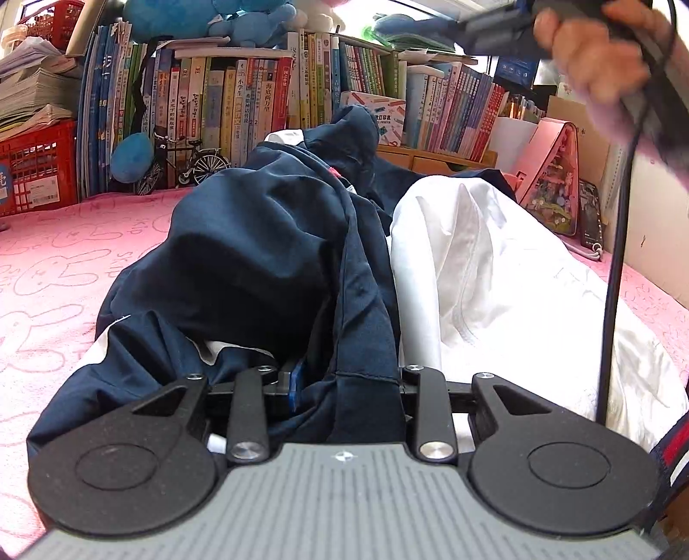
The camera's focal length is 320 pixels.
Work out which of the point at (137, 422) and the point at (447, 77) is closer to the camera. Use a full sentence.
The nearer to the camera, of the point at (137, 422) and the point at (447, 77), is the point at (137, 422).
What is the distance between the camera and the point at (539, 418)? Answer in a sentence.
The distance between the camera and the point at (539, 418) comes out to 64 mm.
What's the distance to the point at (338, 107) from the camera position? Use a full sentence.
Relative to the camera, the point at (338, 107) sits at a depth of 553 mm.
